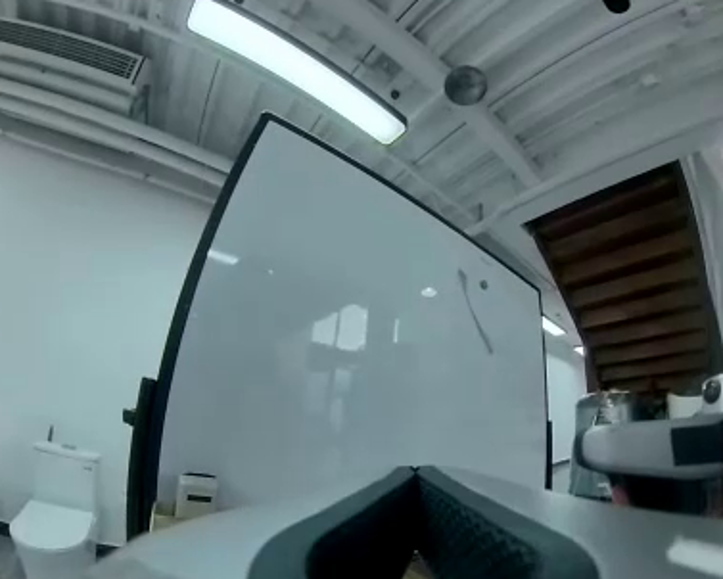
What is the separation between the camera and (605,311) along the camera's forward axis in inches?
88.16

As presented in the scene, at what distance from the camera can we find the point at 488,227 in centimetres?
207.8

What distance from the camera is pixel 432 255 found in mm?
775

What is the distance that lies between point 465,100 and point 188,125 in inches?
76.62

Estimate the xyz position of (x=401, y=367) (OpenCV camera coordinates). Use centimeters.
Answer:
(8.7, 17.1, 61.3)

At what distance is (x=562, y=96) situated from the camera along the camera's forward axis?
1.32 m

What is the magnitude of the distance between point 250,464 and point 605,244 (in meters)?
2.75

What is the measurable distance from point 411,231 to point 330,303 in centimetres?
32.9

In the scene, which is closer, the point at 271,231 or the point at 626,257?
the point at 271,231

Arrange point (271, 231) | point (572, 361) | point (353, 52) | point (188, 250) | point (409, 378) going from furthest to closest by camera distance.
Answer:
point (572, 361), point (188, 250), point (353, 52), point (409, 378), point (271, 231)

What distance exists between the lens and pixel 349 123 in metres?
1.48

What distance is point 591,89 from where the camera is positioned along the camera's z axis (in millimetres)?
1213

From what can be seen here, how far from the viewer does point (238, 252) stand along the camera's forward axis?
488 mm

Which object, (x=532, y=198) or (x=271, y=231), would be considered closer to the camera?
(x=271, y=231)

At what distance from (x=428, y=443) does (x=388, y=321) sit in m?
0.30

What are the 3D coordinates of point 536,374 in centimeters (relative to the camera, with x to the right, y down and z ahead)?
(66.2, 32.2, 94.8)

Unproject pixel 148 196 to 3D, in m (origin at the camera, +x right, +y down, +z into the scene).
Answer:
(-1.604, -0.714, 1.943)

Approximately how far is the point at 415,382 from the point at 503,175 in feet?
6.43

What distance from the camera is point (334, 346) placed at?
21.24 inches

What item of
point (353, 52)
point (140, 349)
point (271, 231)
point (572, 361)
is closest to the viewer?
point (271, 231)

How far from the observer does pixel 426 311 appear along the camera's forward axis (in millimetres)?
702

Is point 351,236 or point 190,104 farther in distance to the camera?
point 190,104

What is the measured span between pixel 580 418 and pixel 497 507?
2614 mm
